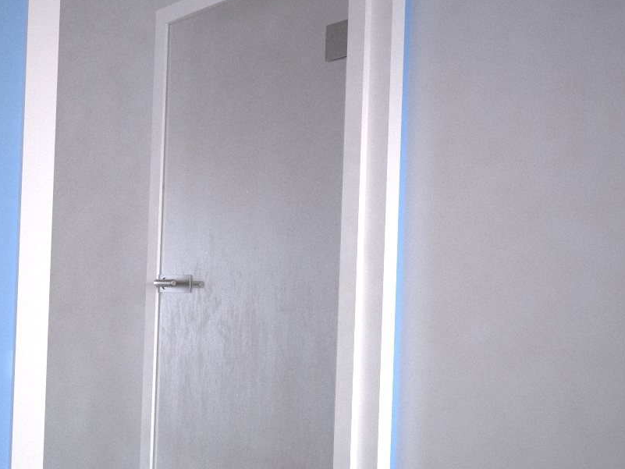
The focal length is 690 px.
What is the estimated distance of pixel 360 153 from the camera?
6.22ft

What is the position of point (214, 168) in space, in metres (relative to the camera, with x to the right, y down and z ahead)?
(-0.32, -0.22, 2.28)

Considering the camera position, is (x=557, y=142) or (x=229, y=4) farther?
(x=229, y=4)

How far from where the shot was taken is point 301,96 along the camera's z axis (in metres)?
2.07

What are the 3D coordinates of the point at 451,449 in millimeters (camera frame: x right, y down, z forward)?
(356, 549, 1743)

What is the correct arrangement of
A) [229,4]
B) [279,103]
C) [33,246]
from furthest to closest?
[229,4] > [279,103] > [33,246]

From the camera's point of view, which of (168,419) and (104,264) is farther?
(104,264)

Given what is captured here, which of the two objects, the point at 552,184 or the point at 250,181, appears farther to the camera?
the point at 250,181

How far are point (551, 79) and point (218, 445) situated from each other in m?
1.43

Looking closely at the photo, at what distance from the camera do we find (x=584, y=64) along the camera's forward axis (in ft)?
5.31

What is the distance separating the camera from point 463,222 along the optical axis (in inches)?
70.5

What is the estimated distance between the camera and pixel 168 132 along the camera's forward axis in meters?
2.46

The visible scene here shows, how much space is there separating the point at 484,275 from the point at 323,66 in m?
0.76

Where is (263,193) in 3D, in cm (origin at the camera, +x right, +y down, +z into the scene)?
(-15, -12, 213)

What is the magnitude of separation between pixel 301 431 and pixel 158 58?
4.67 ft

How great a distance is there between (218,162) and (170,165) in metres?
0.25

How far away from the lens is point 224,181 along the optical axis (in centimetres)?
225

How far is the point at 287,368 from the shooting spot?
78.8 inches

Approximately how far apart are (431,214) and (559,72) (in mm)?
454

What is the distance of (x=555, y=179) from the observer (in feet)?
5.36

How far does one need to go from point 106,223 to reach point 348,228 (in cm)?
152

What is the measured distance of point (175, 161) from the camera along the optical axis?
2.42 metres

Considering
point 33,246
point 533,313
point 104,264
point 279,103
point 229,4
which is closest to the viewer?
point 33,246
